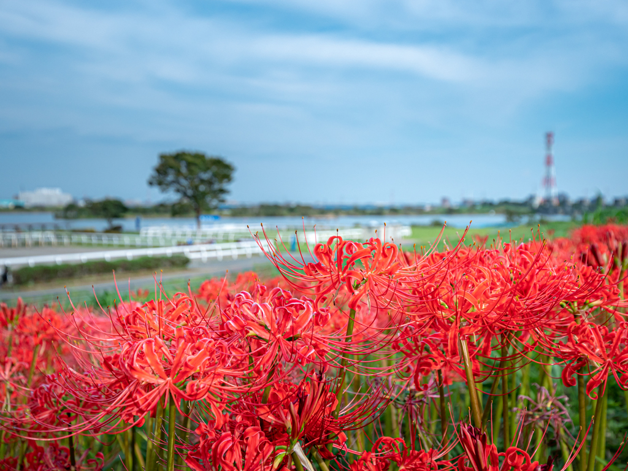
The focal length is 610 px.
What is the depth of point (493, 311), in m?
0.685
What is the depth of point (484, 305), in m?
0.686
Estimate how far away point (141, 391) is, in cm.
64.2
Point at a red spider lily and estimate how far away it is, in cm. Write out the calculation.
Position in the image: (343, 269)
Edges: (272, 263), (398, 268)
Apparent span = sqrt((398 - 272)**2 + (268 - 263)**2) = 126 px
Real span ~ 14.4 cm
Distance from the camera = focal length * real span / apparent span = 610 * 14.4 / 126 = 69.7 cm
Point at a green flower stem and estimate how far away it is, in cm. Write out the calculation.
Position in the image: (342, 370)
Edges: (327, 465), (352, 309)
Apparent span = sqrt((352 - 327)**2 + (465 - 309)**2) = 158 px
Real span ~ 18.0 cm
Distance from the camera = focal length * real span / apparent span = 610 * 18.0 / 158 = 69.5 cm
